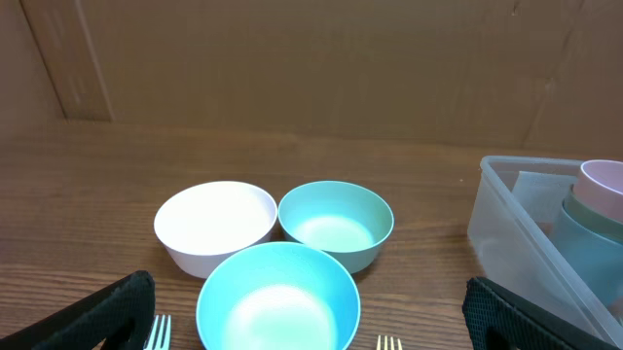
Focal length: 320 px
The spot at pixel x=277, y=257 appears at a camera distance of 0.285 meters.
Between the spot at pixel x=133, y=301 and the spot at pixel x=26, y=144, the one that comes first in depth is the spot at pixel x=133, y=301.
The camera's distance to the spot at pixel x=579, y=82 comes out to 0.540 meters.
